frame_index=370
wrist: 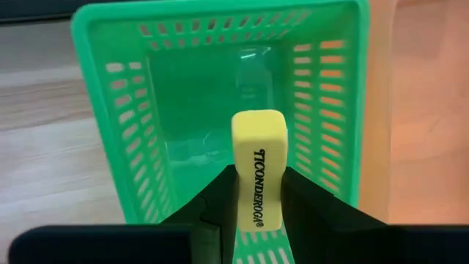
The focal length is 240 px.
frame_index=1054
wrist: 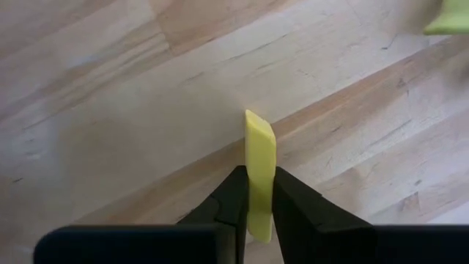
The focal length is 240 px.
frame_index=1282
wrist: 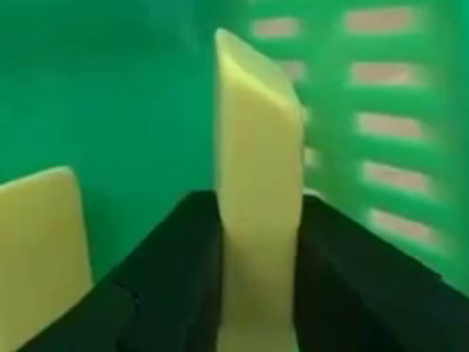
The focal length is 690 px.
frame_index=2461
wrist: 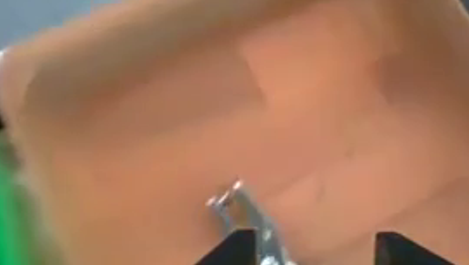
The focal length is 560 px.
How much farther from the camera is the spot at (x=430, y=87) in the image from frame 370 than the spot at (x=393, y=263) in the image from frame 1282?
10.3 centimeters
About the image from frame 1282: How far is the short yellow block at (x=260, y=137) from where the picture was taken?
8.8 centimeters
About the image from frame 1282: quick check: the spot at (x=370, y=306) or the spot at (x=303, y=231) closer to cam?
the spot at (x=370, y=306)
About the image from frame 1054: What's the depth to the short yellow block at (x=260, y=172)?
9.2 centimeters
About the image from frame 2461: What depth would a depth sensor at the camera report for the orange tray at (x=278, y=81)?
30.3 centimeters
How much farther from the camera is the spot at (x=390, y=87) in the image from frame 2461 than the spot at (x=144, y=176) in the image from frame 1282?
16.7 centimeters
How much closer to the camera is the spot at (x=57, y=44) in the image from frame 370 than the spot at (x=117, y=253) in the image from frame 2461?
15.9 centimeters
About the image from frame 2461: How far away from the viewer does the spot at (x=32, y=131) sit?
27.5 centimeters
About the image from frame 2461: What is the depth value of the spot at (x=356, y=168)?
28.5 centimeters
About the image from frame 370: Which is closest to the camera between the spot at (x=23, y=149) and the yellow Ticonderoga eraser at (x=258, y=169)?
the yellow Ticonderoga eraser at (x=258, y=169)
